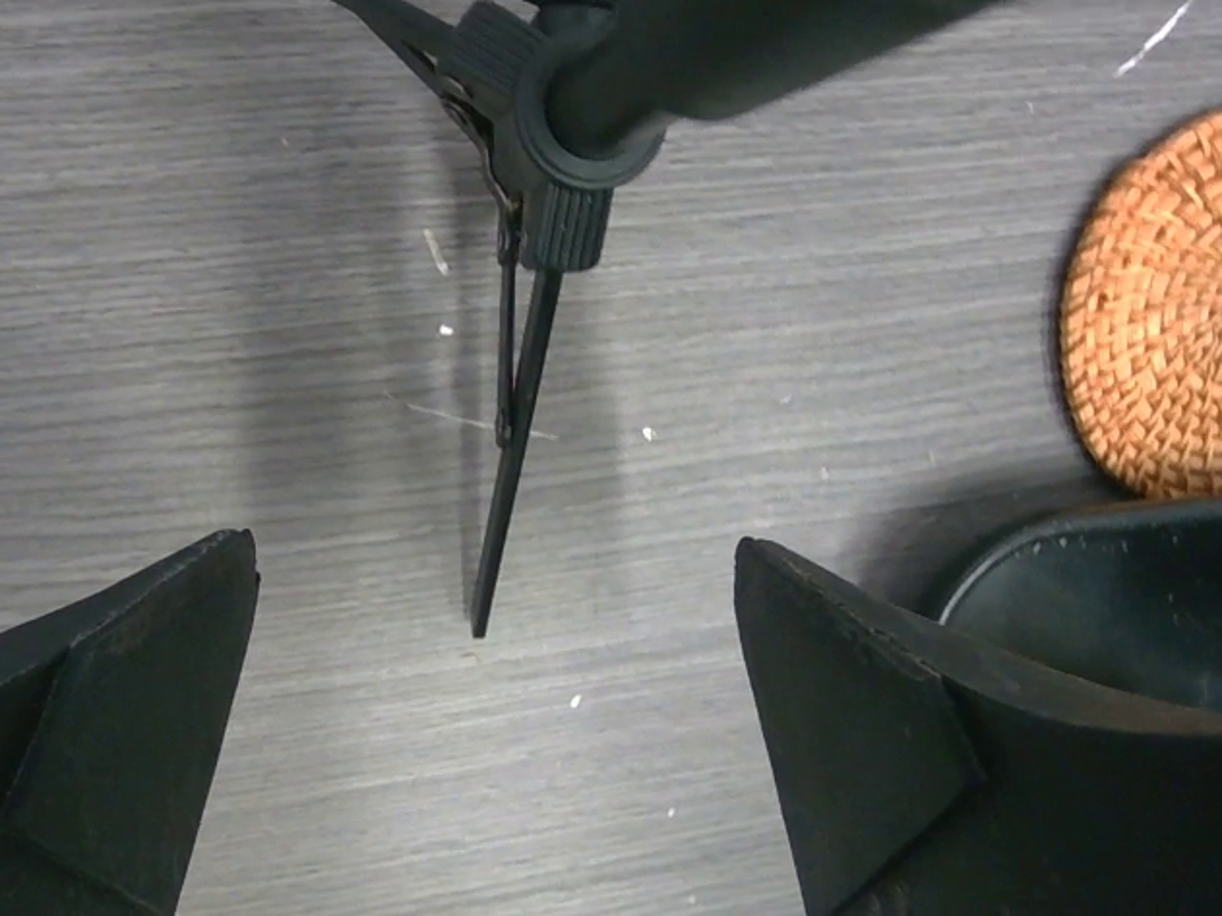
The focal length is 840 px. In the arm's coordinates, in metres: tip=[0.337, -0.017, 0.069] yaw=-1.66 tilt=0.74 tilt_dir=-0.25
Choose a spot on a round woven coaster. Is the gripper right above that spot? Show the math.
Round woven coaster: pixel (1193, 310)
Going straight down, the gripper lands at: (462, 497)
Error right in the picture ≈ 0.192 m
Error up in the picture ≈ 0.046 m
Picture right, in the arm's axes = (cos(yaw), sin(yaw)) = (cos(-1.66), sin(-1.66)) = (-0.089, -0.996)
Picture up, in the arm's axes = (-sin(yaw), cos(yaw)) = (0.996, -0.089)
Move = error right × picture right + error up × picture up = 0.192 × (-0.089, -0.996) + 0.046 × (0.996, -0.089) = (0.029, -0.195) m
Goal = tip + move = (0.337, -0.017) + (0.029, -0.195) = (0.366, -0.212) m
Distance to move = √(0.029² + (-0.195)²) = 0.197 m
Lined up (within 0.02 m)? 0.197 ≥ 0.02, so no
